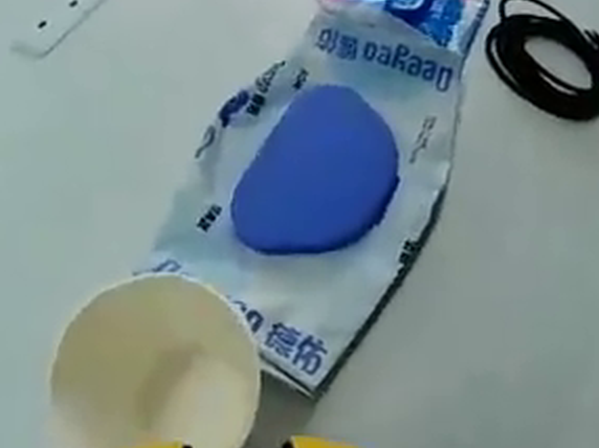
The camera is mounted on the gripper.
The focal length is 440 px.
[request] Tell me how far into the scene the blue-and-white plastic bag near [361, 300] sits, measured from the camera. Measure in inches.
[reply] Roughly 7.9 inches from the viewpoint.
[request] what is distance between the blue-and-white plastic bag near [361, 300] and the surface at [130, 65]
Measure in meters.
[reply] Somewhere around 0.223 meters.
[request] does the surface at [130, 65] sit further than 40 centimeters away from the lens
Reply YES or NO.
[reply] NO
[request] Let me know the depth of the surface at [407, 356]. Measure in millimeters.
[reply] Estimated at 202 millimeters.
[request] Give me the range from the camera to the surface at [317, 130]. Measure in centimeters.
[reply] Close to 24.1 centimeters.
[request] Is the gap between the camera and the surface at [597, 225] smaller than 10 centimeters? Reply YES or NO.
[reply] NO
